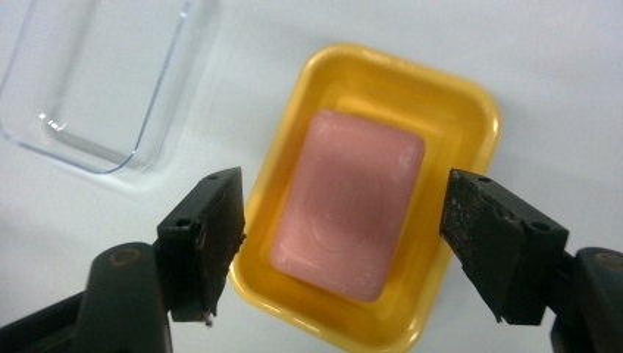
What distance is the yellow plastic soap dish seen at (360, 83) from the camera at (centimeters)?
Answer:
16.1 centimeters.
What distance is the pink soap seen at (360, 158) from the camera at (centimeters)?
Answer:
13.8 centimeters.
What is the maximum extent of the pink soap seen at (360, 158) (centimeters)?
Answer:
7.6 centimeters.
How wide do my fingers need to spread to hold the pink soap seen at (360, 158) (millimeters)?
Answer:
49 millimeters.
